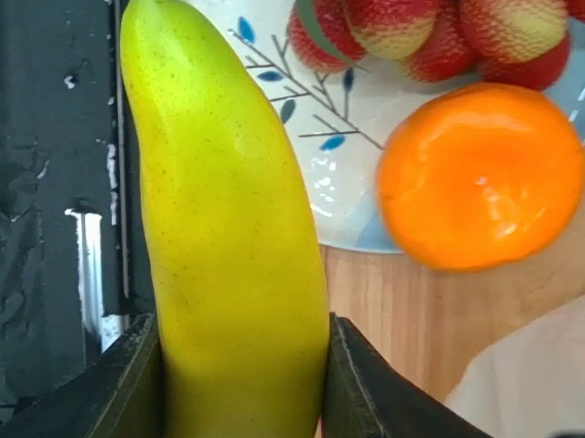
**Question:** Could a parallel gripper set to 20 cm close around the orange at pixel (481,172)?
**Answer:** Yes

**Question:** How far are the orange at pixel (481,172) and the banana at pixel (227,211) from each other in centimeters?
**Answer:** 19.3

